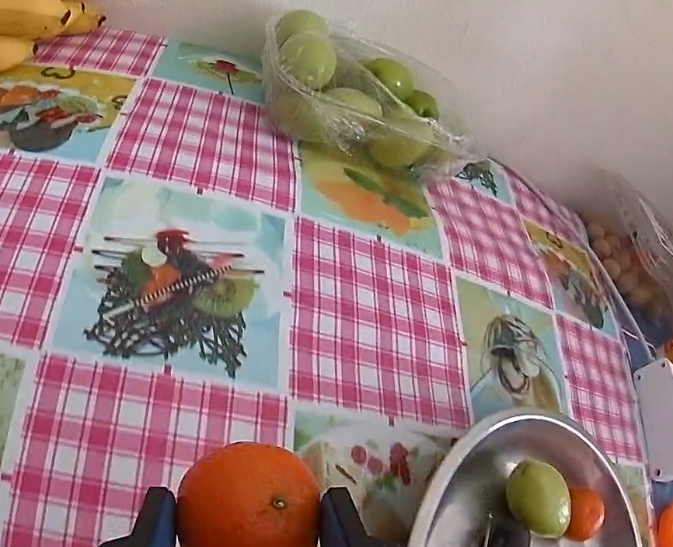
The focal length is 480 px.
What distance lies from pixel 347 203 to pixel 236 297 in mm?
122

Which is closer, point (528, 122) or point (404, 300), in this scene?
point (404, 300)

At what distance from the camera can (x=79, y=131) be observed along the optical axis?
0.274m

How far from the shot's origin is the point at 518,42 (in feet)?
1.392

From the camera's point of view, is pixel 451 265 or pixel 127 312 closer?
pixel 127 312

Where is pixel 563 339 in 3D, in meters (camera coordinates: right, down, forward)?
(0.201, 0.047, 0.385)

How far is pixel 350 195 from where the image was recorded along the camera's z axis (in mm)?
345

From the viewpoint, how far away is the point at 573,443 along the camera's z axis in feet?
0.928

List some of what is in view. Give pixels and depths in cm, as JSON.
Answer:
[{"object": "steel bowl", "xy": [603, 472], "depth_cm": 28.2}]

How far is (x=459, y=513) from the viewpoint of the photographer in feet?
0.785

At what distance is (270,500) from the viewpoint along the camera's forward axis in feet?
0.333

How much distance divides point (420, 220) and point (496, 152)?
215 mm

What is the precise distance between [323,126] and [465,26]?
0.694ft

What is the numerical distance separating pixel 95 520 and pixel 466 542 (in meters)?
0.198

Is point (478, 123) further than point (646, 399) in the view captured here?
Yes

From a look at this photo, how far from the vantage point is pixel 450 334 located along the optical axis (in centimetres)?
31.6

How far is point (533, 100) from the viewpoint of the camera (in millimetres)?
469

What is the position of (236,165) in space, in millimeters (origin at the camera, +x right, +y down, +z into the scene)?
(-64, -74, 312)
